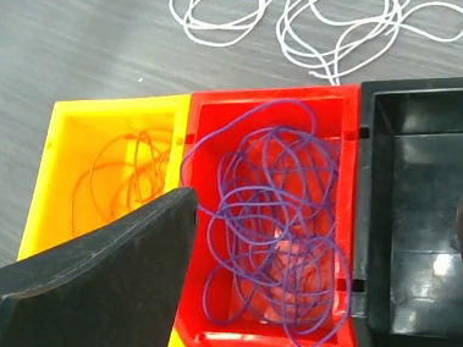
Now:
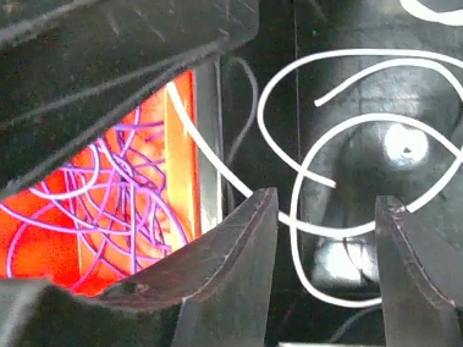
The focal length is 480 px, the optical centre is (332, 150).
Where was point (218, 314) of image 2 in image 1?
on the gripper
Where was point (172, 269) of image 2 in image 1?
on the gripper
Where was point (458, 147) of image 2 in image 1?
out of view
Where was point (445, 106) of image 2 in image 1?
out of view
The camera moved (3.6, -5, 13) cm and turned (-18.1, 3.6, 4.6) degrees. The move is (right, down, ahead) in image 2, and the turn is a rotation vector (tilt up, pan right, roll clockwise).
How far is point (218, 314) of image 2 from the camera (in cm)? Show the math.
Same point in image 1: it moves with the camera, so can't triangulate
Estimated depth ≈ 7.7 cm
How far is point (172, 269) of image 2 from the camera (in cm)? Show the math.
Same point in image 1: it moves with the camera, so can't triangulate
Estimated depth ≈ 8.6 cm
